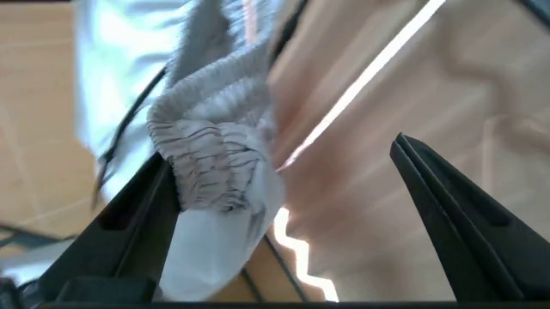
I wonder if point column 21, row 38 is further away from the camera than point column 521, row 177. yes
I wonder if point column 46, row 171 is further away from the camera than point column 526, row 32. yes
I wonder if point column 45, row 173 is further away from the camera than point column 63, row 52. no
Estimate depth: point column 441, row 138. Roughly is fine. Roughly 618 mm.
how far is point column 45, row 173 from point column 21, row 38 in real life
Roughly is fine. The distance is about 603 mm.
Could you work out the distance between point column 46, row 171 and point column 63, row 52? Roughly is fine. ~522 mm
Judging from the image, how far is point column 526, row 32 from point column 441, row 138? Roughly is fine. About 242 mm apart.
